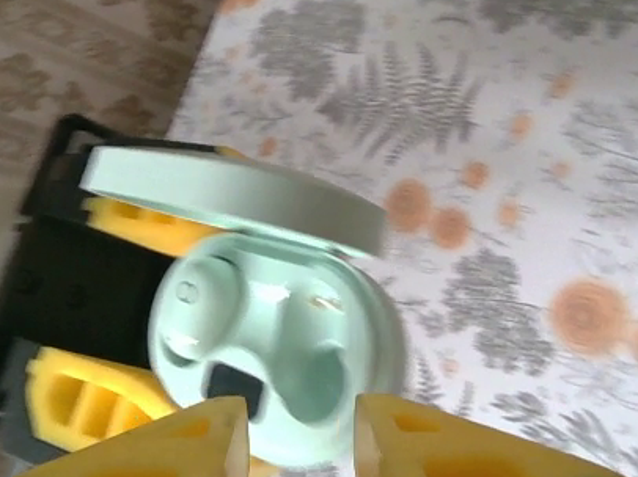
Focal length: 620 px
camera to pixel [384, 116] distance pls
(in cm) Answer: 48.1 cm
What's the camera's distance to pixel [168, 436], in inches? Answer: 3.1 in
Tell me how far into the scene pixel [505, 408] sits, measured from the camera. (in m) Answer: 0.376 m
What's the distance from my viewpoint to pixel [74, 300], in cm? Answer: 17.1 cm
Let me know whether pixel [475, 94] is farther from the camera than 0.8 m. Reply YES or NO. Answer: NO
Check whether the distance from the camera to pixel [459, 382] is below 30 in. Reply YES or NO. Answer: YES
